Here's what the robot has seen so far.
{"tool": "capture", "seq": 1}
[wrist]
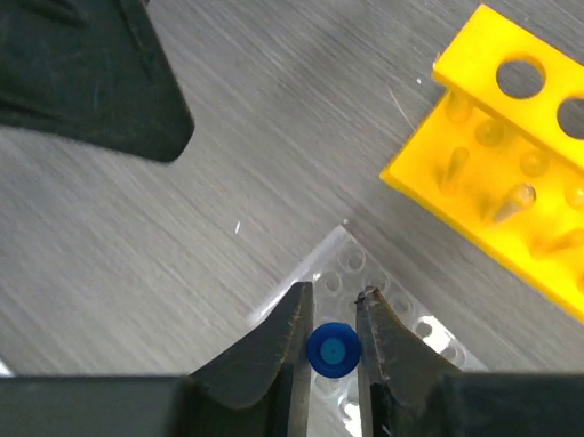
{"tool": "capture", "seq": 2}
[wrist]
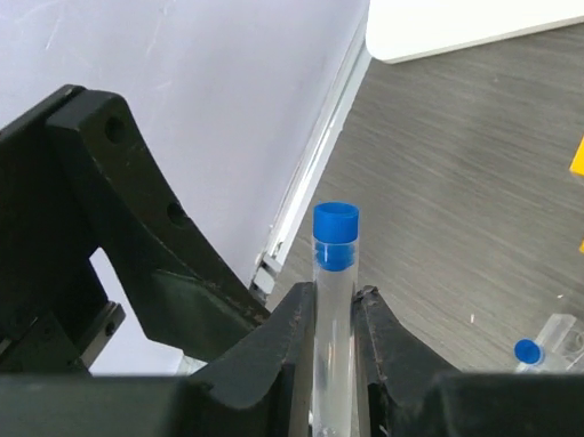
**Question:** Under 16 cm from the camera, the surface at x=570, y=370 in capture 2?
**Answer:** No

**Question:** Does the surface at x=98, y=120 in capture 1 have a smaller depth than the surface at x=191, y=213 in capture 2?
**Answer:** Yes

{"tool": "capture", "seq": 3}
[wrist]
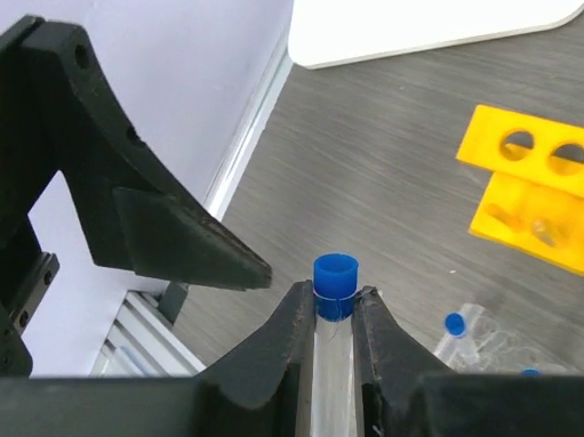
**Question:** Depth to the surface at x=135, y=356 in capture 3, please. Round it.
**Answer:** Approximately 62 cm

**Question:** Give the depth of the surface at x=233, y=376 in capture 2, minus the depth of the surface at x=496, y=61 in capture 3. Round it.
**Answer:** -33 cm

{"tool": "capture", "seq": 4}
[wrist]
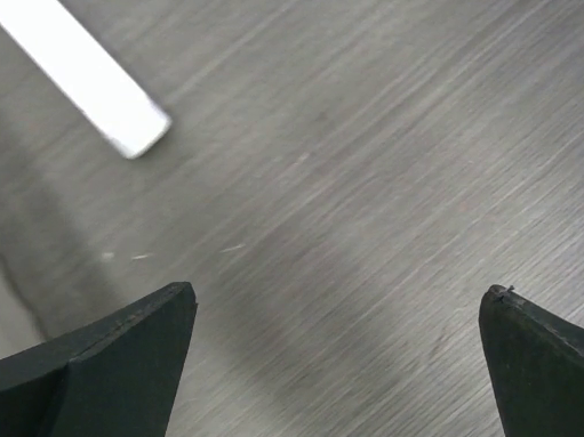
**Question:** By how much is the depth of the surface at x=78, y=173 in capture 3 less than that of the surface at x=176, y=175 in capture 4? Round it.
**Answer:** 8 cm

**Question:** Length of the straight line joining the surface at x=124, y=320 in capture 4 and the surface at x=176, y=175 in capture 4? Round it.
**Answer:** Approximately 16 cm

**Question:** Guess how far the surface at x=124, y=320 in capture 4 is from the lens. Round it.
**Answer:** Approximately 12 cm

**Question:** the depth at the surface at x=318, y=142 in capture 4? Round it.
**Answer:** Approximately 26 cm

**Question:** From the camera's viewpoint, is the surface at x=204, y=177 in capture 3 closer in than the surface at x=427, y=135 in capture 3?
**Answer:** No

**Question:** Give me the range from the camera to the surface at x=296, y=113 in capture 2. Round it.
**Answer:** Approximately 57 cm

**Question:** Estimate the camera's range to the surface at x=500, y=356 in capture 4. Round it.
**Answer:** Approximately 12 cm

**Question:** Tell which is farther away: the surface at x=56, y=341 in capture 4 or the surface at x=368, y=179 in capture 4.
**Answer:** The surface at x=368, y=179 in capture 4

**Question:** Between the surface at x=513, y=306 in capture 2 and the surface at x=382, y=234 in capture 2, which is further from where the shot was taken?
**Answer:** The surface at x=382, y=234 in capture 2

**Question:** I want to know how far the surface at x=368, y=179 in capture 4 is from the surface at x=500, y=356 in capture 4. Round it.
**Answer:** Approximately 14 cm

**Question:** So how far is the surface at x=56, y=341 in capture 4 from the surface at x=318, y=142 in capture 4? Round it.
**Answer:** Approximately 18 cm

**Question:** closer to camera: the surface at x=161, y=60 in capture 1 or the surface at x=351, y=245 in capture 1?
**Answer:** The surface at x=161, y=60 in capture 1

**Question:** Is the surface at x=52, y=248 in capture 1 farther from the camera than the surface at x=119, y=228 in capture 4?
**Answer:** Yes

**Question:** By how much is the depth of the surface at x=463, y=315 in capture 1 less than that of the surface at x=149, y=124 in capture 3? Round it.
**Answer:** 28 cm

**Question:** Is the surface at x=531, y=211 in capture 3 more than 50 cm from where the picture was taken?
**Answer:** No

